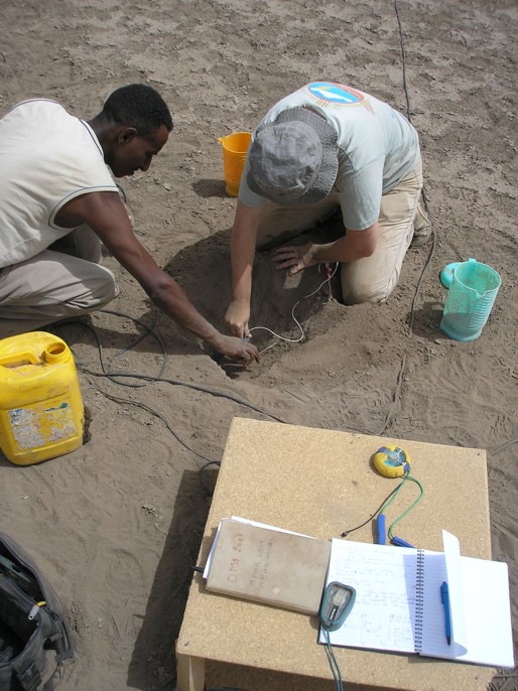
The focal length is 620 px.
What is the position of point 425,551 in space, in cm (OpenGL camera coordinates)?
(55, -67, -201)

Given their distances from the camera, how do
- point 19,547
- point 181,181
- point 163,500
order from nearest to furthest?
1. point 19,547
2. point 163,500
3. point 181,181

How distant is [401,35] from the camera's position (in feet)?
20.5

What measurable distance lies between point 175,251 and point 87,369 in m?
1.19

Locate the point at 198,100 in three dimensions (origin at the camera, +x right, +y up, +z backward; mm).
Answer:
(-525, 2113, -5297)

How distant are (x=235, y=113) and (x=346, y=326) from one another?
99.8 inches

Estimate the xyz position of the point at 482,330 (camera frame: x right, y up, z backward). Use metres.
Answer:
(1.30, 0.08, -3.57)

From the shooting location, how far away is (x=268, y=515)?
83.0 inches

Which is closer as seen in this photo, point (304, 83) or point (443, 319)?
point (443, 319)

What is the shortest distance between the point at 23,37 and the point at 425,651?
6228mm

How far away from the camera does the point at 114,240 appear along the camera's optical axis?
106 inches

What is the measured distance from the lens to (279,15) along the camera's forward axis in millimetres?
6469

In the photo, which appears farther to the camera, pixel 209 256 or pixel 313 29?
pixel 313 29

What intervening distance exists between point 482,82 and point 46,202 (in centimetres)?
466

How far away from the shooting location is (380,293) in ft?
12.2

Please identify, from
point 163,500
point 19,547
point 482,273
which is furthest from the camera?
point 482,273

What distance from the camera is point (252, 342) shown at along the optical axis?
3783mm

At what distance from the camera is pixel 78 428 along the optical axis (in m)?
2.61

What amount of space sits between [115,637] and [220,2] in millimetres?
6401

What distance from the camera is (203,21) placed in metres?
6.26

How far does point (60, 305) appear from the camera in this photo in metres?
3.08

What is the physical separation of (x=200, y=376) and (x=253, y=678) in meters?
1.45

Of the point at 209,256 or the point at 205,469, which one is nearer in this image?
the point at 205,469
